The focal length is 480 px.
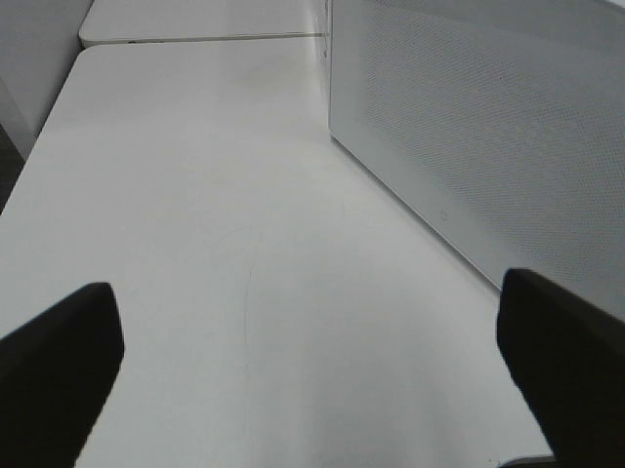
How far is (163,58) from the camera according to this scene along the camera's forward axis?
683mm

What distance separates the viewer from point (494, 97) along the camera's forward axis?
0.325 m

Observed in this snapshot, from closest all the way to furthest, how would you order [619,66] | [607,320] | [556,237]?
[607,320]
[619,66]
[556,237]

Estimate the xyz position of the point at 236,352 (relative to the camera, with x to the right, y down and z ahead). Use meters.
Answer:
(-0.059, 0.113, 0.388)

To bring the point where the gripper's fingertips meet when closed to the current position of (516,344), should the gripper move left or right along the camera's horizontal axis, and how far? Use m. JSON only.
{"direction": "right", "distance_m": 0.048}

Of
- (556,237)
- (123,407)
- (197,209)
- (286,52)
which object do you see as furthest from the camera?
(286,52)

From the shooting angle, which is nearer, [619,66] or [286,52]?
[619,66]

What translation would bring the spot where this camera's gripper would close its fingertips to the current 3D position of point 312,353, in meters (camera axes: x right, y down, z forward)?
(0.002, 0.081, 0.265)

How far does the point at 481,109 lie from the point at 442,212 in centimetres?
11.9

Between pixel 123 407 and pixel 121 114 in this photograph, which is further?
pixel 121 114

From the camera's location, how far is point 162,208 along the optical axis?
494mm

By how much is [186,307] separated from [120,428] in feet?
0.338

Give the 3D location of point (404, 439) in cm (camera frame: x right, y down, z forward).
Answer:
(6.6, 16.0, 34.2)

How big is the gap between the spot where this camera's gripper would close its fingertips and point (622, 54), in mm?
227

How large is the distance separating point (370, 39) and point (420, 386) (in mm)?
286

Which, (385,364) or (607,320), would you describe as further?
(385,364)

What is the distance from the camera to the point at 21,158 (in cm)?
58.3

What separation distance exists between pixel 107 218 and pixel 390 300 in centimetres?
29.0

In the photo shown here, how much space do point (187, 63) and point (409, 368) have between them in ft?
1.660

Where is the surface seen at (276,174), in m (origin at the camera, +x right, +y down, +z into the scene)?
(-0.037, -0.042, 0.523)

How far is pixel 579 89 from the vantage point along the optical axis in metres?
0.271

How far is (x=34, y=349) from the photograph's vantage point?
88 millimetres

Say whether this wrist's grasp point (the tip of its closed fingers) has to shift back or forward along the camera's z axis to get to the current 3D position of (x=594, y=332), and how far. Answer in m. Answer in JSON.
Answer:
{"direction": "back", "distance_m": 0.033}

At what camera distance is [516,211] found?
353 millimetres

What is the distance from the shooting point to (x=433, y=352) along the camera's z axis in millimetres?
384

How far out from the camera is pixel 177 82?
2.106 ft

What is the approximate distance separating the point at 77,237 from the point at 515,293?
0.451 metres
